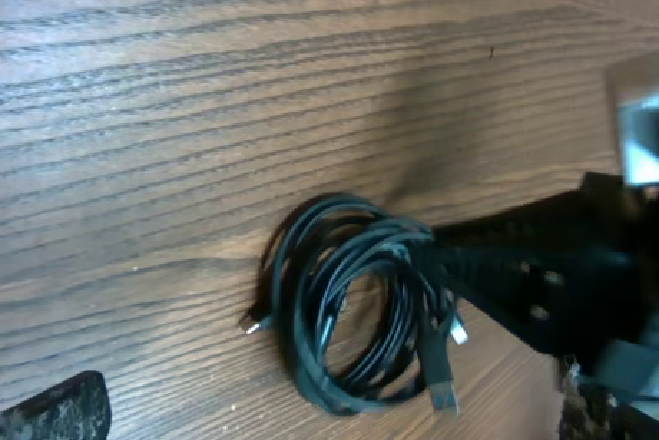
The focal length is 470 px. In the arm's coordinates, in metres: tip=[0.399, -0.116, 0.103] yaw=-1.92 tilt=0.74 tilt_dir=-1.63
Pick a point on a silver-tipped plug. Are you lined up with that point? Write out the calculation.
Silver-tipped plug: pixel (443, 394)
Going straight down, the gripper lands at: (143, 262)
Gap right in the picture: about 0.149 m
Gap up in the picture: about -0.104 m
Picture right, in the arm's axes = (cos(yaw), sin(yaw)) = (cos(-1.92), sin(-1.92)) = (-0.342, -0.940)
Picture up, in the arm's axes = (-sin(yaw), cos(yaw)) = (0.940, -0.342)
Move = gap right * picture right + gap up * picture up = 0.149 * (-0.342, -0.940) + (-0.104) * (0.940, -0.342) = (-0.149, -0.104) m
Goal = tip + move = (0.399, -0.116) + (-0.149, -0.104) = (0.250, -0.220) m
Distance to move = sqrt((-0.149)^2 + (-0.104)^2) = 0.182 m
Lined up (within 0.02 m)? 0.182 >= 0.02, so no
